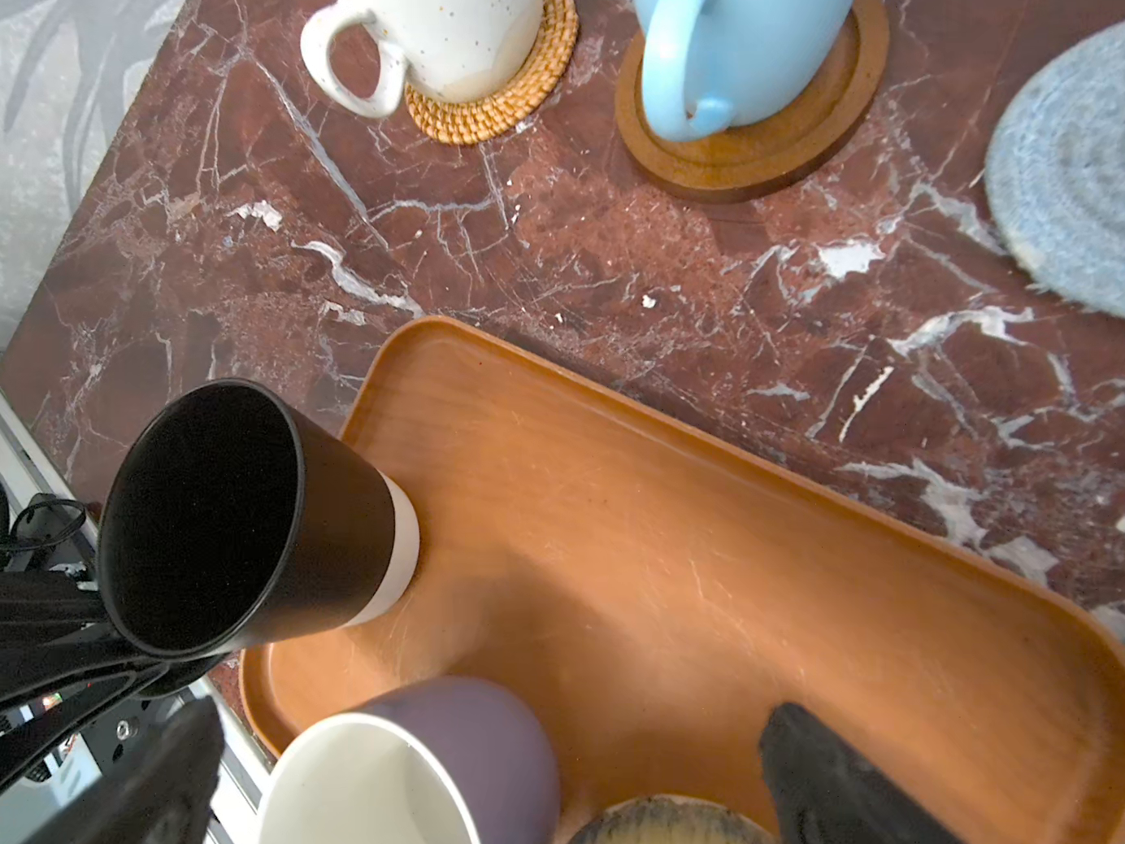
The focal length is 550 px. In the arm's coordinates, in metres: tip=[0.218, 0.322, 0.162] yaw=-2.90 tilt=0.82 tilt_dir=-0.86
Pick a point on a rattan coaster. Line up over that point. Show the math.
Rattan coaster: pixel (468, 122)
Where the gripper would land: (638, 628)
Gap right in the image ~ -0.072 m
Gap up in the image ~ 0.250 m
Image right, in the arm's axes = (cos(yaw), sin(yaw)) = (cos(-2.90), sin(-2.90)) = (-0.971, -0.239)
Image up, in the arm's axes = (-sin(yaw), cos(yaw)) = (0.239, -0.971)
Move = gap right * image right + gap up * image up = -0.072 * (-0.971, -0.239) + 0.250 * (0.239, -0.971) = (0.130, -0.226) m
Goal = tip + move = (0.218, 0.322) + (0.130, -0.226) = (0.348, 0.096) m
Distance to move = sqrt(0.130**2 + (-0.226)**2) = 0.261 m
Lined up already (within 0.02 m)? 0.261 >= 0.02, so no
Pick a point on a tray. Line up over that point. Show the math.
Tray: pixel (658, 583)
Where the gripper would land: (638, 628)
Gap right in the image ~ 0.009 m
Gap up in the image ~ 0.017 m
Image right, in the arm's axes = (cos(yaw), sin(yaw)) = (cos(-2.90), sin(-2.90)) = (-0.971, -0.239)
Image up, in the arm's axes = (-sin(yaw), cos(yaw)) = (0.239, -0.971)
Move = gap right * image right + gap up * image up = 0.009 * (-0.971, -0.239) + 0.017 * (0.239, -0.971) = (-0.005, -0.019) m
Goal = tip + move = (0.218, 0.322) + (-0.005, -0.019) = (0.213, 0.303) m
Distance to move = sqrt((-0.005)**2 + (-0.019)**2) = 0.01965 m
Lined up already (within 0.02 m)? 0.01965 < 0.02, so yes
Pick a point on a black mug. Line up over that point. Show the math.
Black mug: pixel (306, 532)
Where the gripper would land: (638, 628)
Gap right in the image ~ -0.082 m
Gap up in the image ~ 0.035 m
Image right, in the arm's axes = (cos(yaw), sin(yaw)) = (cos(-2.90), sin(-2.90)) = (-0.971, -0.239)
Image up, in the arm's axes = (-sin(yaw), cos(yaw)) = (0.239, -0.971)
Move = gap right * image right + gap up * image up = -0.082 * (-0.971, -0.239) + 0.035 * (0.239, -0.971) = (0.088, -0.014) m
Goal = tip + move = (0.218, 0.322) + (0.088, -0.014) = (0.306, 0.308) m
Distance to move = sqrt(0.088**2 + (-0.014)**2) = 0.089 m
Lined up already (within 0.02 m)? 0.089 >= 0.02, so no
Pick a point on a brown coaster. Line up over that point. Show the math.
Brown coaster: pixel (750, 159)
Where the gripper would land: (638, 628)
Gap right in the image ~ 0.063 m
Gap up in the image ~ 0.181 m
Image right, in the arm's axes = (cos(yaw), sin(yaw)) = (cos(-2.90), sin(-2.90)) = (-0.971, -0.239)
Image up, in the arm's axes = (-sin(yaw), cos(yaw)) = (0.239, -0.971)
Move = gap right * image right + gap up * image up = 0.063 * (-0.971, -0.239) + 0.181 * (0.239, -0.971) = (-0.018, -0.191) m
Goal = tip + move = (0.218, 0.322) + (-0.018, -0.191) = (0.200, 0.131) m
Distance to move = sqrt((-0.018)**2 + (-0.191)**2) = 0.192 m
Lined up already (within 0.02 m)? 0.192 >= 0.02, so no
